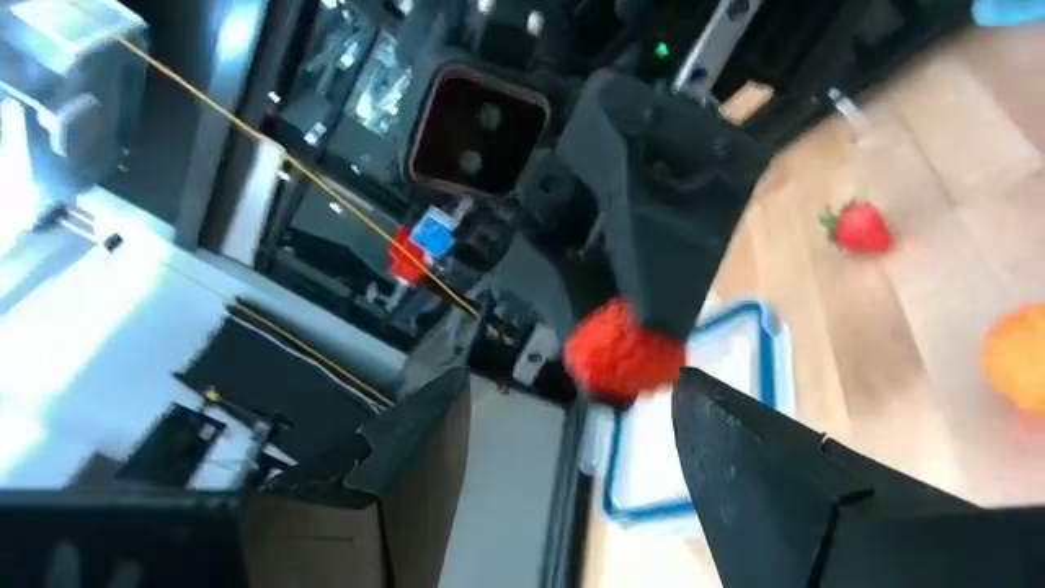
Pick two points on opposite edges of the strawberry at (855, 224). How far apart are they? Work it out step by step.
True size: about 3.4 cm
Edge pixels: (855, 201), (855, 250)
Apparent size = 250 - 201 = 49 px
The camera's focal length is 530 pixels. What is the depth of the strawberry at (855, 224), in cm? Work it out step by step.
Depth = focal length * true size / apparent size = 530 * 3.4 / 49 = 36.8 cm
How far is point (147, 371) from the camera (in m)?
3.678
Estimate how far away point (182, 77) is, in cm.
343.4
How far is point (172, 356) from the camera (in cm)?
383.4
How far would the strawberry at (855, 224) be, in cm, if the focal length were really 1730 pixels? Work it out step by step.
Depth = focal length * true size / apparent size = 1730 * 3.4 / 49 = 120.0 cm
